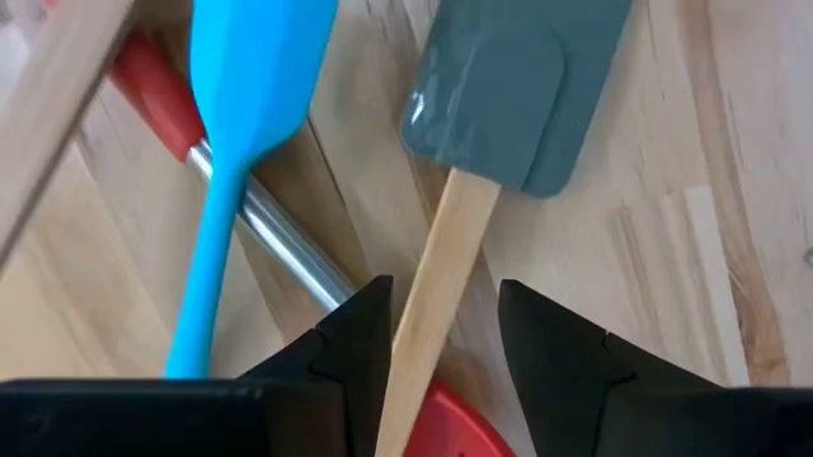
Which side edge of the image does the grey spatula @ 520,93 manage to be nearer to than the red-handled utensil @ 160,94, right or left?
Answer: right
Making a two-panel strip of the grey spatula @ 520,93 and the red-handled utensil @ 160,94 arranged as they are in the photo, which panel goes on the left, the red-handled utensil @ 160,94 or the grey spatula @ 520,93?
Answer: the red-handled utensil
